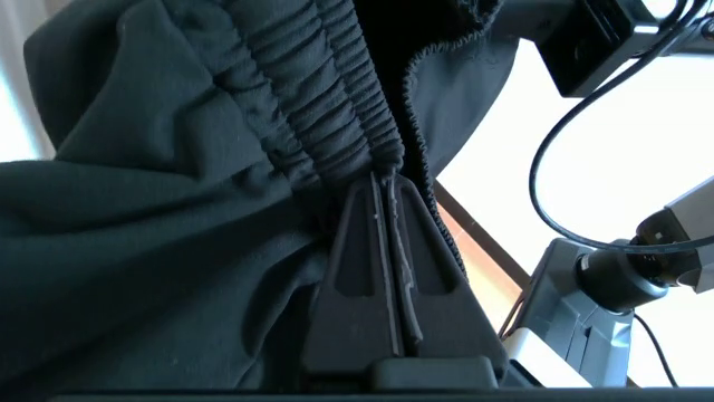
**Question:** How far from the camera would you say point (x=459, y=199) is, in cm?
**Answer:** around 177.3 cm

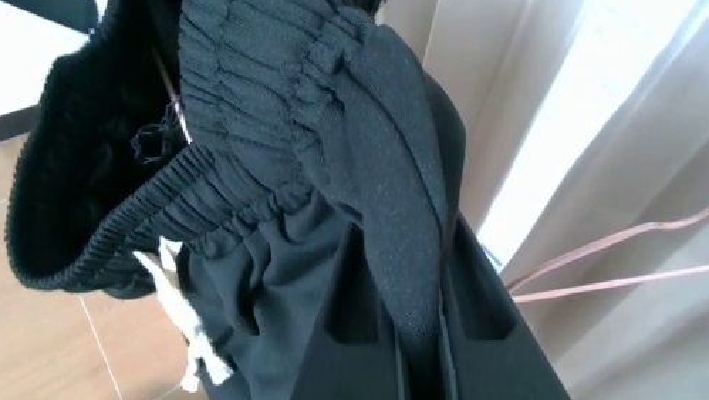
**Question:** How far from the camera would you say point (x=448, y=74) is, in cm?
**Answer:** around 88.3 cm

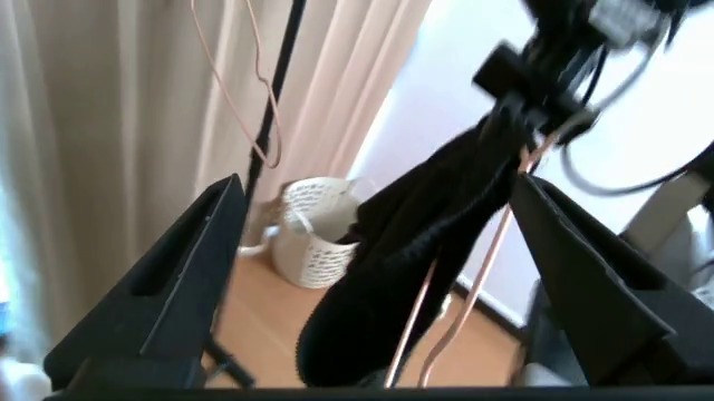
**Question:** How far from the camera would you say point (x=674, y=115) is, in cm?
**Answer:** around 113.2 cm

